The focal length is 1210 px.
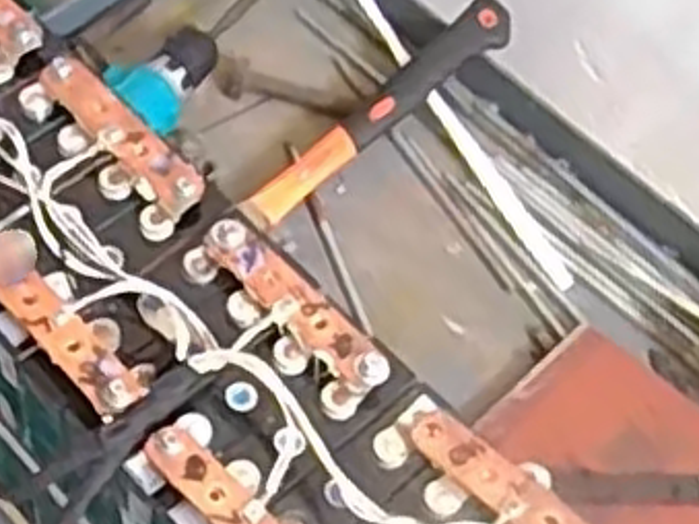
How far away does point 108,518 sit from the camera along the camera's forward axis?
0.562 m

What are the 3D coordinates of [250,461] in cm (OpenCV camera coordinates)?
(-4.3, 8.7, 52.3)

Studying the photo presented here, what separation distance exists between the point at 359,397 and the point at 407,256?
0.420 m

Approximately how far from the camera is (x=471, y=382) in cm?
92.3

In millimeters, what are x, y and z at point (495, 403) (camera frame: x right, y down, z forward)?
(104, 105, 907)

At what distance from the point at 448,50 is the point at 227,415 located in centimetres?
55.3

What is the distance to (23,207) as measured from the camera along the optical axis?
0.569m

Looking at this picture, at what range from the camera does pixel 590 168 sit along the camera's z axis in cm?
106.2

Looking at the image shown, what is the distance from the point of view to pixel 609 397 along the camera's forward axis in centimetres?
89.7

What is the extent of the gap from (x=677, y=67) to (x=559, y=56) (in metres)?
0.156

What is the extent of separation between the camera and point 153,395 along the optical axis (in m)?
0.519

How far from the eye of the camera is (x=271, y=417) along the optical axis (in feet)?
1.772

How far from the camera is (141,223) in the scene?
0.583 m

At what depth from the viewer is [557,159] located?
106.0cm

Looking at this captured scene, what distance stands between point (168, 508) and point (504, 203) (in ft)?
1.834

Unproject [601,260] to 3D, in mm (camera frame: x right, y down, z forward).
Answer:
(195, 2, 1008)
